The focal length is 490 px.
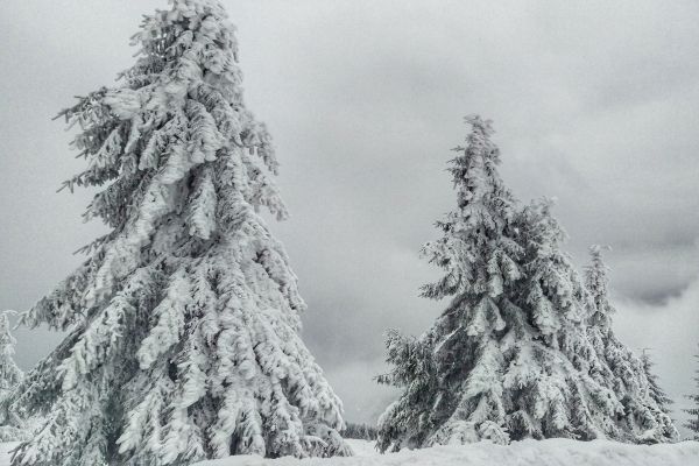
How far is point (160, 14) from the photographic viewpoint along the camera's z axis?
33.8 feet

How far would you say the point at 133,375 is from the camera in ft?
29.1

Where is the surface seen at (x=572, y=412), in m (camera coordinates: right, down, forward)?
(5.66, 4.56, 12.42)

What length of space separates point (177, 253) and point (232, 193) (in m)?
1.60

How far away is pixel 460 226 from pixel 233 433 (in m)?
8.42

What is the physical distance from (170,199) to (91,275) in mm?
1988

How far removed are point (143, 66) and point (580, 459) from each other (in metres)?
11.0

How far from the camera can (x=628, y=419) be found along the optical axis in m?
14.9

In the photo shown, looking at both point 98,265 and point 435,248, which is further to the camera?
point 435,248

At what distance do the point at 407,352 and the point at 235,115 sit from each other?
770 centimetres

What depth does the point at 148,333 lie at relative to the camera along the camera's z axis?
29.1ft

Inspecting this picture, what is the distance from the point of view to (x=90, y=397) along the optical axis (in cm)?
809

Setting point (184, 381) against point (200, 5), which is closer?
point (184, 381)

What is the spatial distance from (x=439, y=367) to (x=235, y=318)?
7.60 meters

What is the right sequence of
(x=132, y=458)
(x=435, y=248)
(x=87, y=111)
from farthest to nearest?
1. (x=435, y=248)
2. (x=87, y=111)
3. (x=132, y=458)

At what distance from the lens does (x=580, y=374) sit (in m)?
12.5

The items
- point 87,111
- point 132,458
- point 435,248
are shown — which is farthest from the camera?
point 435,248

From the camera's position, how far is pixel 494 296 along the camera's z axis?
13.4m

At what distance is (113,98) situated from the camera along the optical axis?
8.90 metres

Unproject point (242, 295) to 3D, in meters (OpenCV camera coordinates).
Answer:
(-1.93, 1.13, 8.88)

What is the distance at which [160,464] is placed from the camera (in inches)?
287

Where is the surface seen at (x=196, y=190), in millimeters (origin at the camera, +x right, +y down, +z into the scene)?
(-2983, -828, 9539)
